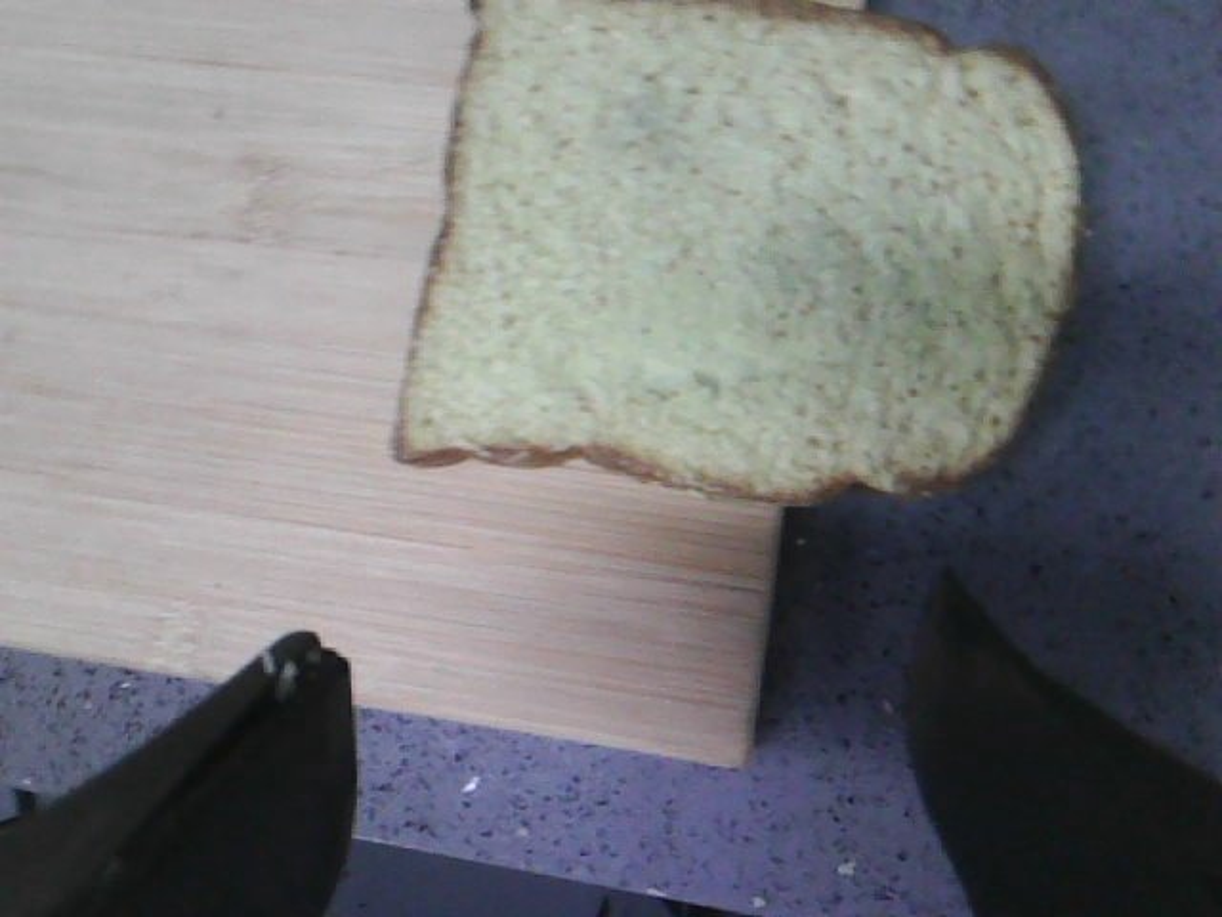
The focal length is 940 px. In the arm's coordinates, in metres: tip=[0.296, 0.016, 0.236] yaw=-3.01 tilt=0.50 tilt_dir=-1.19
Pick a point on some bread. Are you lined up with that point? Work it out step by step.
Bread: at (753, 256)
Where the gripper would land: (686, 628)
Error right in the picture ≈ 0.018 m
Error up in the picture ≈ 0.082 m
Picture right, in the arm's axes = (cos(yaw), sin(yaw)) = (cos(-3.01), sin(-3.01)) = (-0.991, -0.131)
Picture up, in the arm's axes = (-sin(yaw), cos(yaw)) = (0.131, -0.991)
Move = error right * picture right + error up * picture up = 0.018 * (-0.991, -0.131) + 0.082 * (0.131, -0.991) = (-0.007, -0.084) m
New position = tip + move = (0.296, 0.016) + (-0.007, -0.084) = (0.289, -0.068) m
Length of the move = sqrt((-0.007)^2 + (-0.084)^2) = 0.084 m
Lined up (within 0.02 m)? 0.084 >= 0.02, so no
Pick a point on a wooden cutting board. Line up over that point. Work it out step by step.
Wooden cutting board: at (222, 167)
Where the gripper would land: (686, 628)
Error right in the picture ≈ -0.117 m
Error up in the picture ≈ 0.119 m
Picture right, in the arm's axes = (cos(yaw), sin(yaw)) = (cos(-3.01), sin(-3.01)) = (-0.991, -0.131)
Picture up, in the arm's axes = (-sin(yaw), cos(yaw)) = (0.131, -0.991)
Move = error right * picture right + error up * picture up = -0.117 * (-0.991, -0.131) + 0.119 * (0.131, -0.991) = (0.132, -0.103) m
New position = tip + move = (0.296, 0.016) + (0.132, -0.103) = (0.428, -0.087) m
Length of the move = sqrt(0.132^2 + (-0.103)^2) = 0.167 m
Lined up already (within 0.02 m)? 0.167 >= 0.02, so no
